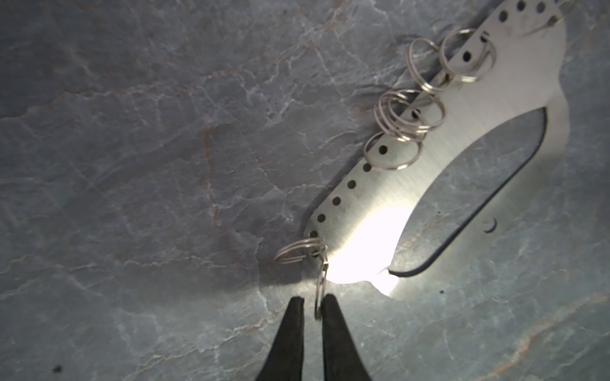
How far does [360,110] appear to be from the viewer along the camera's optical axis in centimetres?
9.6

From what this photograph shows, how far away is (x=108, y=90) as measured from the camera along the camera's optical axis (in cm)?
8.5

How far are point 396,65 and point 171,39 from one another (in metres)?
0.092

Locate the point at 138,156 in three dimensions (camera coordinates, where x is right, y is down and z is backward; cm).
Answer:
(-7.2, -1.3, -9.1)

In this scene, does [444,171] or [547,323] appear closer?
[444,171]

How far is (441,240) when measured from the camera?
11.2 centimetres

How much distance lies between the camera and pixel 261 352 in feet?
0.379

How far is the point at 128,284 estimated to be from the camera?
0.102 metres

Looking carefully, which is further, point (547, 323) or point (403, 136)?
point (547, 323)

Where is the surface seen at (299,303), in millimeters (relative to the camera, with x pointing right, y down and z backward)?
(-4, 43, -86)

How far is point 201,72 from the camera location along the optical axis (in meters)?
0.087

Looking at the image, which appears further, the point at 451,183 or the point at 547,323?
the point at 547,323

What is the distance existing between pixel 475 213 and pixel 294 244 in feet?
0.310

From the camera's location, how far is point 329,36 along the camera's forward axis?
0.089 meters

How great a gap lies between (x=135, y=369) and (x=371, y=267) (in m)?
0.131

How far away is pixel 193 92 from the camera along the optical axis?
88 mm

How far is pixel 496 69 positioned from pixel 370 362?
155 millimetres
